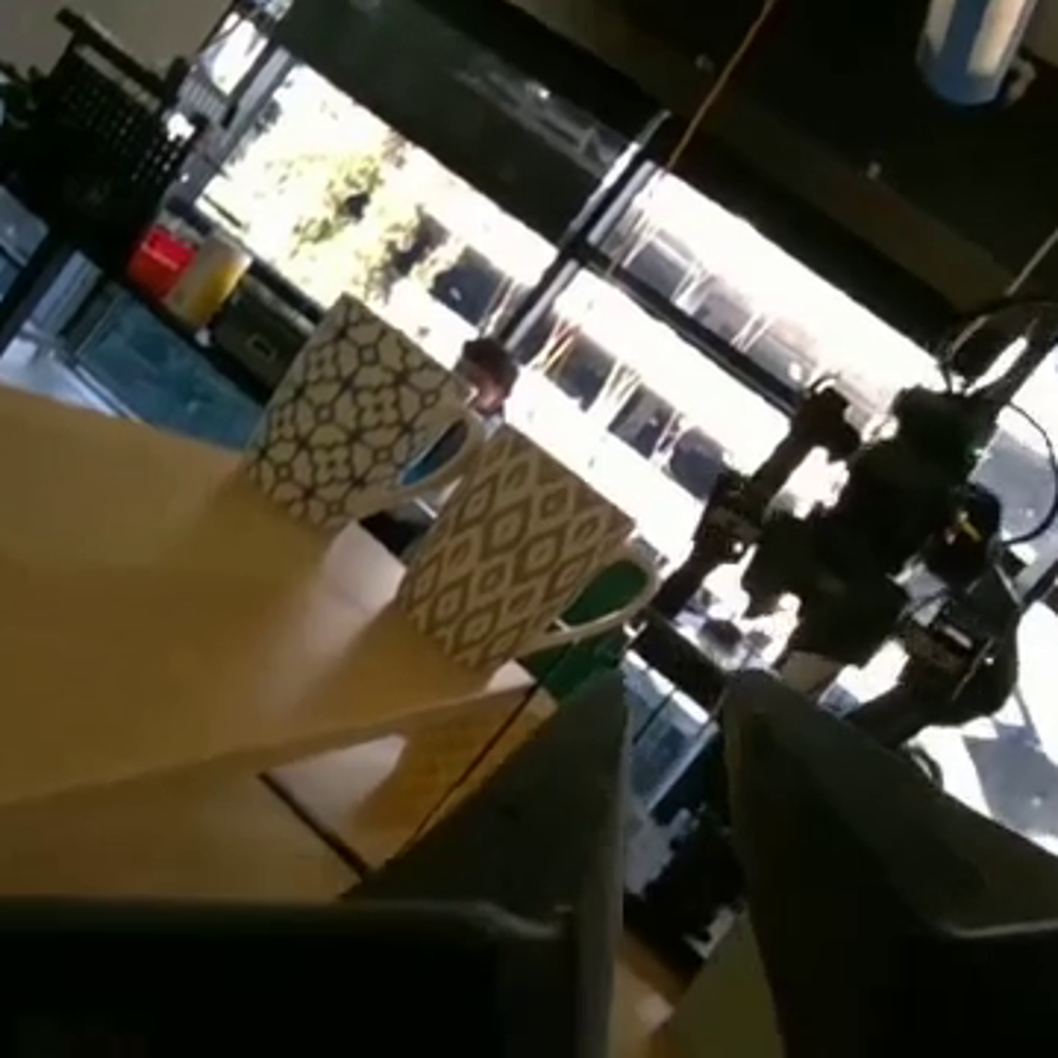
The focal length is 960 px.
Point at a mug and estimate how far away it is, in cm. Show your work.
Pixel: (371, 398)
Edges: (285, 377), (433, 488)
Span in the image = √((433 − 285)² + (488 − 377)²) = 185 px
Real span ≈ 9.5 cm
Distance from the camera = focal length × real span / span in the image = 960 × 9.5 / 185 = 49.3 cm
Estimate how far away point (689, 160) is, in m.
3.17
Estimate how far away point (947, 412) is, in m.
0.58
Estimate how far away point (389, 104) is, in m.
3.38
